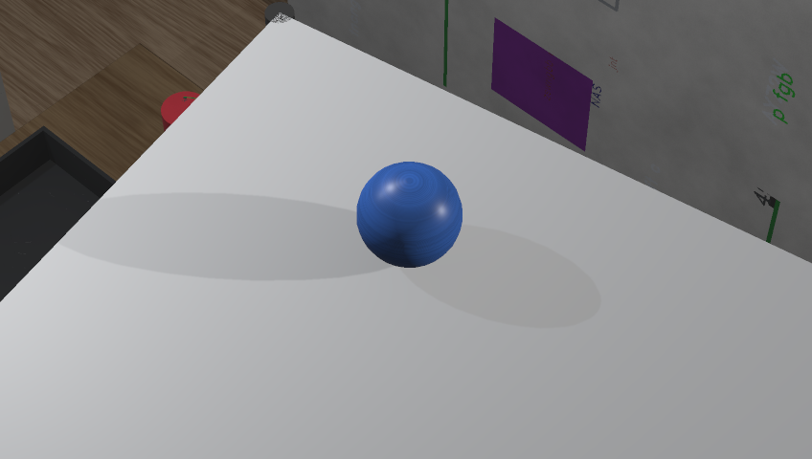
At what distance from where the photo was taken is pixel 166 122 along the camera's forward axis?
1.17 m

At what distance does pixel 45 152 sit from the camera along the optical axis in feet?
4.72

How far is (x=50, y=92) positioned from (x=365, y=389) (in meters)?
1.92

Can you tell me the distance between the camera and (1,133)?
73.92 inches

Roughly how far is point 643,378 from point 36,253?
802 millimetres

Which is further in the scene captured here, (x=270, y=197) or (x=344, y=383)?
(x=270, y=197)

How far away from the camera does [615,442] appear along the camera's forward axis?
66.0 cm

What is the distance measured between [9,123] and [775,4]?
91.5cm

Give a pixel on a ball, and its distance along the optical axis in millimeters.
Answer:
(409, 214), 679 millimeters

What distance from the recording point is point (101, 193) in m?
1.42

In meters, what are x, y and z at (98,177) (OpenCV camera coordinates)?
(-0.231, -0.039, 1.402)

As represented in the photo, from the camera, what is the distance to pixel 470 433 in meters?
0.66

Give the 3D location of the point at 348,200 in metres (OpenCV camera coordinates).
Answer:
(-0.023, -0.011, 0.729)

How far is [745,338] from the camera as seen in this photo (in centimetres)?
68.7

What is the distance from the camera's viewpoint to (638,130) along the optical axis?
1421 millimetres

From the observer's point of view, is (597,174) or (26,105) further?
(26,105)

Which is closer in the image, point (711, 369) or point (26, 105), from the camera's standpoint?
point (711, 369)

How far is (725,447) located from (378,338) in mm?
131
